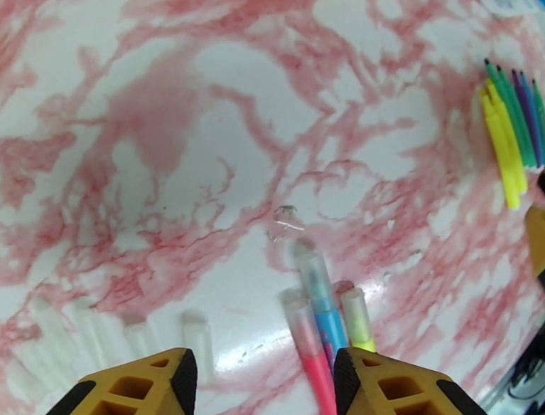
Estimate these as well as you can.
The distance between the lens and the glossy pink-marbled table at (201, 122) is 15.5 cm.
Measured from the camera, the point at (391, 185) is 18.8 cm away.
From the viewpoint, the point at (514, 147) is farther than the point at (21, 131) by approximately 9.0 cm.
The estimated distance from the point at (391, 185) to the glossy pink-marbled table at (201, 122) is 12.6 cm.
